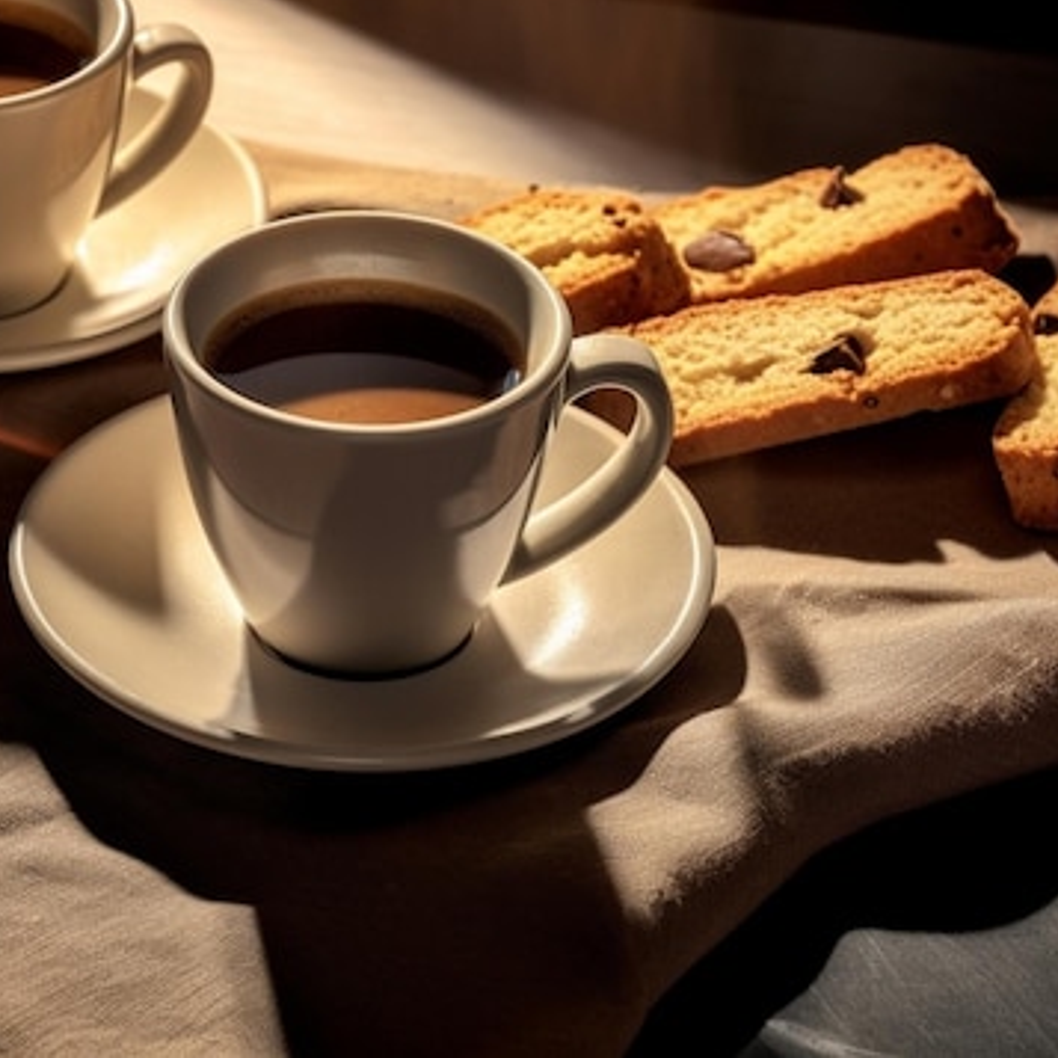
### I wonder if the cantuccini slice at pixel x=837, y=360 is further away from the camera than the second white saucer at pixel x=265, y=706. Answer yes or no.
Yes

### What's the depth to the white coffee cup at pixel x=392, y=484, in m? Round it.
0.55 m

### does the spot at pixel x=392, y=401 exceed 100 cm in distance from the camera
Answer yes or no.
No

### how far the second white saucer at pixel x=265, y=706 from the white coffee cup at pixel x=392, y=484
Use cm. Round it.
5 cm

